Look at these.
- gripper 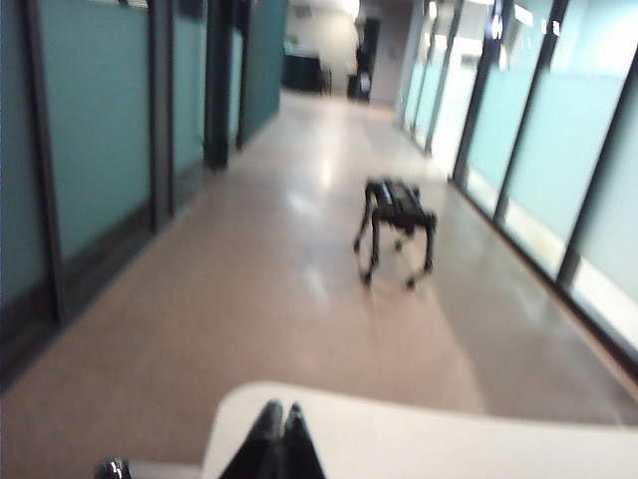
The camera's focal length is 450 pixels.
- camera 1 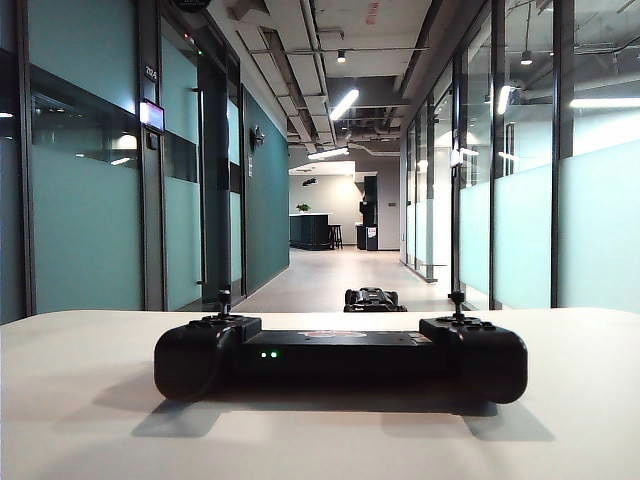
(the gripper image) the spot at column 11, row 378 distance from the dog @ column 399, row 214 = 1.7m
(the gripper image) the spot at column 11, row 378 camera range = 1.5m
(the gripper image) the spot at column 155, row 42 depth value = 2.4m
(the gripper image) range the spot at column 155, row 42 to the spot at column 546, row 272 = 2.6m
